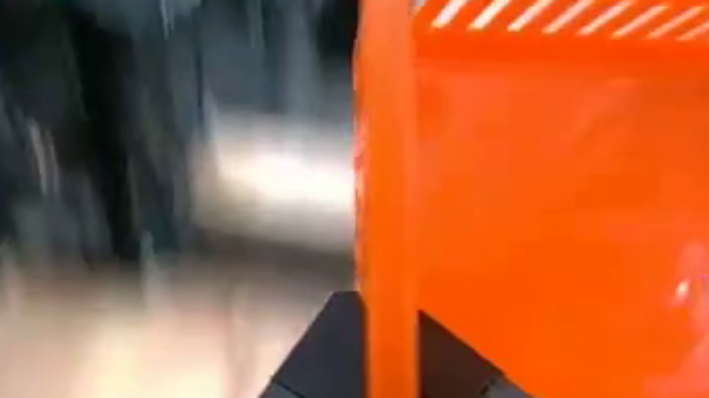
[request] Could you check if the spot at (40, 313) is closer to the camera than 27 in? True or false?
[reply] true
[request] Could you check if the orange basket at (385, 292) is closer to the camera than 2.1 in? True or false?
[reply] false
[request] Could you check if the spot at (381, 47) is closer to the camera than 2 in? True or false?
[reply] false
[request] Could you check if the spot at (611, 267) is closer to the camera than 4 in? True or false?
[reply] false
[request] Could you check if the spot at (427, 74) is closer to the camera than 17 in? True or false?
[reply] true
